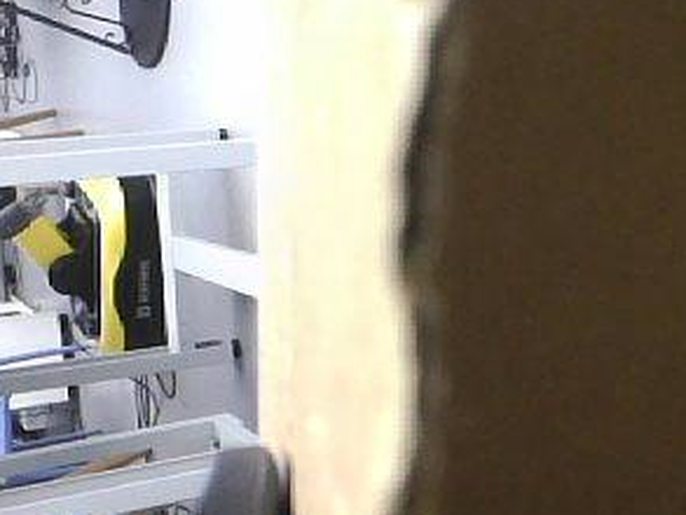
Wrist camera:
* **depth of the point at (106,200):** 3.3 m
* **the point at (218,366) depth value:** 3.5 m
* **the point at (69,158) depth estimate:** 2.1 m
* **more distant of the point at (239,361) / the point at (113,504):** the point at (239,361)
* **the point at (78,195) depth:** 3.5 m
